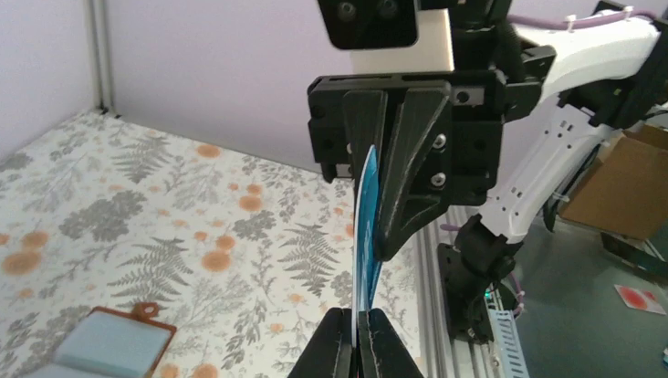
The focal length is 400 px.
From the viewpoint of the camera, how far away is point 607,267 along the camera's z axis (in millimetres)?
806

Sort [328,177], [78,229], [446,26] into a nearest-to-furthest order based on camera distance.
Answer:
[446,26], [328,177], [78,229]

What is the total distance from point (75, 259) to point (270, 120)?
1.495 feet

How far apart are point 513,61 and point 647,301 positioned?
759mm

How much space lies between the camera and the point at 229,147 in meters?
0.91

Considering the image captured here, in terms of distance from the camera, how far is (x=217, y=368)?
47.0 centimetres

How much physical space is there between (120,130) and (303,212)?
403 millimetres

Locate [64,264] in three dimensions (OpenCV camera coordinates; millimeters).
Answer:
(-355, 99, 531)

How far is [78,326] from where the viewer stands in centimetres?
46.1

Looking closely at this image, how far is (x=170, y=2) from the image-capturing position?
74.6cm

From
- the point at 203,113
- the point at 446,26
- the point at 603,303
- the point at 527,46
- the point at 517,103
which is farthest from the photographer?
the point at 203,113

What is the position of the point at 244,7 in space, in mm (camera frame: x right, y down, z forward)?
(-167, -337, 738)

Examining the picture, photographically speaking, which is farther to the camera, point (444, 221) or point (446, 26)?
point (444, 221)

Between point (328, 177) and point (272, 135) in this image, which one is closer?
point (328, 177)

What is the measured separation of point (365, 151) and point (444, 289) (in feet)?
1.79

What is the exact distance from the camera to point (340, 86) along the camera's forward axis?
19.7cm

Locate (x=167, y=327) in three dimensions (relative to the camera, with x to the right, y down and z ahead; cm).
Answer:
(-20.4, 16.9, 49.0)

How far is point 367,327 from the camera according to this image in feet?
0.26

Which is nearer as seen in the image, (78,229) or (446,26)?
(446,26)

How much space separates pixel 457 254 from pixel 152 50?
0.72 metres

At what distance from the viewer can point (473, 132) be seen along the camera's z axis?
200mm

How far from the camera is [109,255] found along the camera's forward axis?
559 millimetres

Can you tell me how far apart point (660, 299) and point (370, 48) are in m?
0.91
